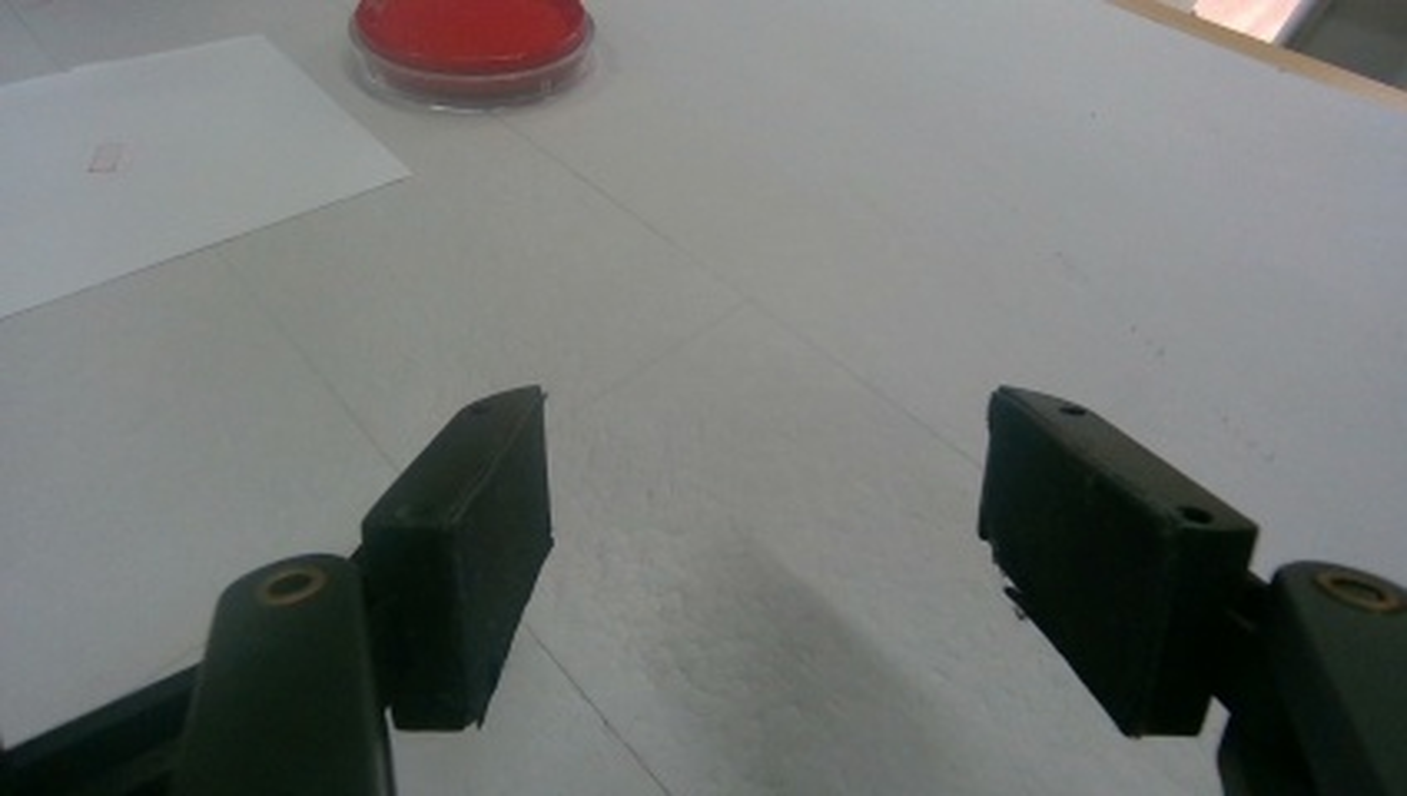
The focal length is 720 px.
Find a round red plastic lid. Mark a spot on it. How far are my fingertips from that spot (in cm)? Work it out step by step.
Where the fingertips would meet: pixel (759, 439), depth ≈ 11.2 cm
Round red plastic lid: pixel (452, 38), depth ≈ 23.3 cm
Ahead = object depth − fingertip depth = 23.3 − 11.2 = 12.1 cm
Right of the fingertips ≈ -9.0 cm
Down from the fingertips ≈ -12.3 cm
Distance = √(ahead² + right² + down²) = √(12.1² + (-9.0)² + (-12.3)²) = 19.5 cm
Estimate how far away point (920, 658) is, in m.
0.128
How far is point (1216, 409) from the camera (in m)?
0.174
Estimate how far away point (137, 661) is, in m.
0.115
